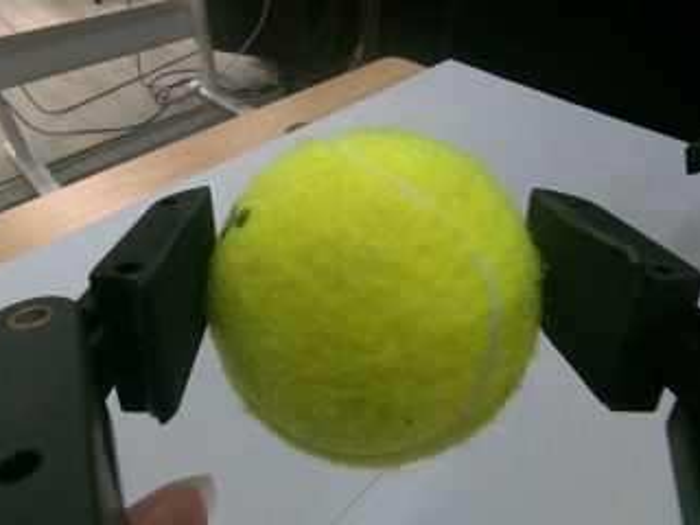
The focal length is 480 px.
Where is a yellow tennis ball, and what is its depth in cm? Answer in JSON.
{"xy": [375, 267], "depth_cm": 8.2}
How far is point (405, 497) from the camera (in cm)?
23.5
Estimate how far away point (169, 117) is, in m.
1.958
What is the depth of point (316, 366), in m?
0.085
